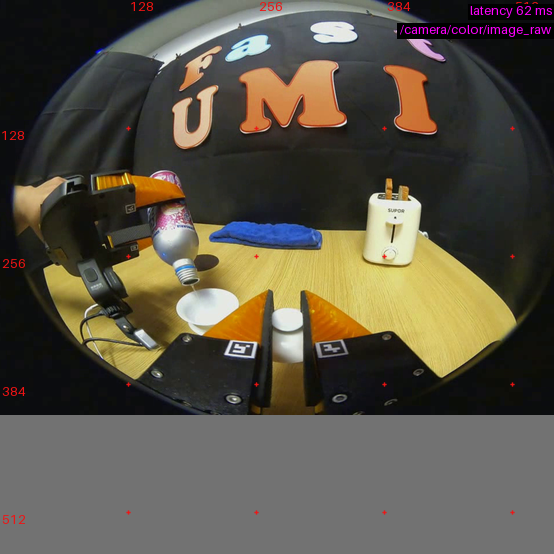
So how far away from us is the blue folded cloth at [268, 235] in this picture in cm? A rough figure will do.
Around 56 cm.

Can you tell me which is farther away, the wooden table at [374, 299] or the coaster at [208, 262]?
the coaster

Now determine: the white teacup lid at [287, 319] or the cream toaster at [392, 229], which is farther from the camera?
The cream toaster is deeper.

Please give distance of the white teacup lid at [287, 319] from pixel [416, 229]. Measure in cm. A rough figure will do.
roughly 34 cm

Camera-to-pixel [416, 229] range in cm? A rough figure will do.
Looks like 30 cm.

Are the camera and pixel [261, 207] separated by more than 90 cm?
No.

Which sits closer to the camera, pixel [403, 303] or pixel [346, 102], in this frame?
It's pixel [403, 303].

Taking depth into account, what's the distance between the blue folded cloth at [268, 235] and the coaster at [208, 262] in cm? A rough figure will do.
~21 cm

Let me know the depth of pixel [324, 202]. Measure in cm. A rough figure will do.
Somewhere near 60 cm.

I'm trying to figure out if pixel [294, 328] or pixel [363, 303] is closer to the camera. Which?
Pixel [294, 328] is closer.

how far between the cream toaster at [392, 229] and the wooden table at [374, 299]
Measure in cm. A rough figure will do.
About 17 cm apart.

